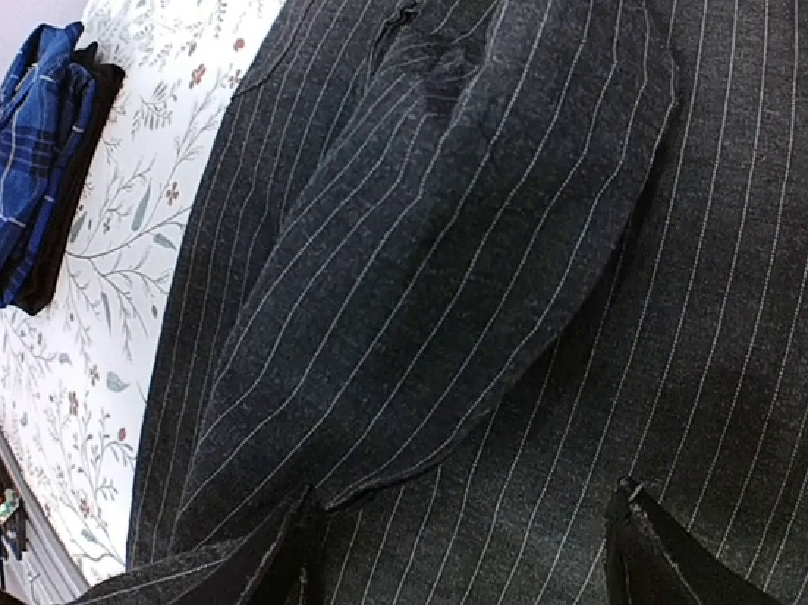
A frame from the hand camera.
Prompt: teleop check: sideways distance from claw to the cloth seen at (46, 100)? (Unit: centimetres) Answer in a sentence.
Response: Centering the tool tip on the cloth seen at (46, 100) calls for a sideways translation of 31.5 centimeters to the left.

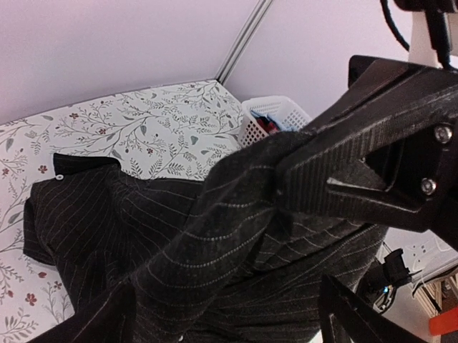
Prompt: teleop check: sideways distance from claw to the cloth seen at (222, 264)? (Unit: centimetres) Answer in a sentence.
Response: Centering the tool tip on the cloth seen at (222, 264) calls for a sideways translation of 0.2 centimeters to the left.

